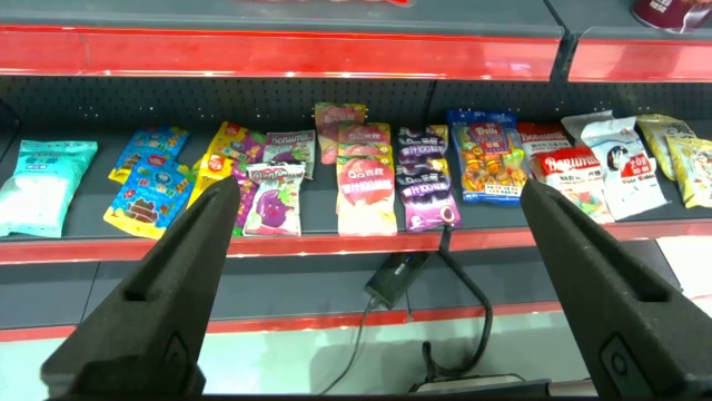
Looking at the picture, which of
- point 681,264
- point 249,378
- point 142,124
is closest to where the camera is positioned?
point 142,124

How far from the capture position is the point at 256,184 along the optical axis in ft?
2.318

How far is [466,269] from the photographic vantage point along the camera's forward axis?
1120 mm

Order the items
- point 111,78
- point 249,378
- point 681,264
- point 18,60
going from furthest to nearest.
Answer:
point 681,264, point 249,378, point 111,78, point 18,60

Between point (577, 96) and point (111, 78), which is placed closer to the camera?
point (111, 78)

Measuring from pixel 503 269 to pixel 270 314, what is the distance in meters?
0.710

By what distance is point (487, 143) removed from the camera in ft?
2.587

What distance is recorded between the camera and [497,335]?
1104 millimetres

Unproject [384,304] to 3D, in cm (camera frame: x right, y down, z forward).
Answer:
(7.9, 26.3, 102.6)

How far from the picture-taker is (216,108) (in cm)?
78.5

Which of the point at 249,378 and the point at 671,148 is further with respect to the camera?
the point at 249,378

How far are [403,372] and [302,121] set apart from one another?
0.733 m

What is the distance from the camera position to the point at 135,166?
712mm

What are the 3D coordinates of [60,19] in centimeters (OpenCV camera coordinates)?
(-25.4, -16.5, 30.9)

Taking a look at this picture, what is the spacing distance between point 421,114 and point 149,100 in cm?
59.0

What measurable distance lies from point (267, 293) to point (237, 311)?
0.298 feet

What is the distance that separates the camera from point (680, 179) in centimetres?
81.9

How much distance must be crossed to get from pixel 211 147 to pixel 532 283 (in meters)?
0.979

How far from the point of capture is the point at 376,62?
347 millimetres

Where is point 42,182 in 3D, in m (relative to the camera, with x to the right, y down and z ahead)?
(-0.580, -0.055, 0.667)

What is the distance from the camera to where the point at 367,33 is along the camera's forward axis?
0.334m

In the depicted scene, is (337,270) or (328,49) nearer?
(328,49)

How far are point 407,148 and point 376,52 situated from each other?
460mm
